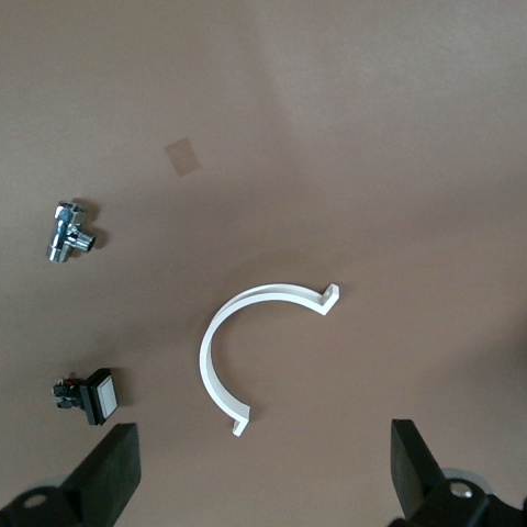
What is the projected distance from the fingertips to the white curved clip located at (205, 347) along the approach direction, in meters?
Still 0.259 meters.

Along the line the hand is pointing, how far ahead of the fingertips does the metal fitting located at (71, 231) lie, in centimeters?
Estimated 23.6 centimeters.

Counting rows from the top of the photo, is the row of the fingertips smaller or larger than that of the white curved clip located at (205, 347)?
The row number is larger for the fingertips.

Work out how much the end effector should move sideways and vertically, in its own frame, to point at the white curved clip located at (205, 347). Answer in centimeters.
The sideways and vertical offset from the gripper's axis to the white curved clip located at (205, 347) is 7.9 centimeters to the left and 4.0 centimeters down.

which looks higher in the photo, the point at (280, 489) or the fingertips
In the photo, the fingertips appear higher than the point at (280, 489).

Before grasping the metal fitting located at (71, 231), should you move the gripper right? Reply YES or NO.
NO

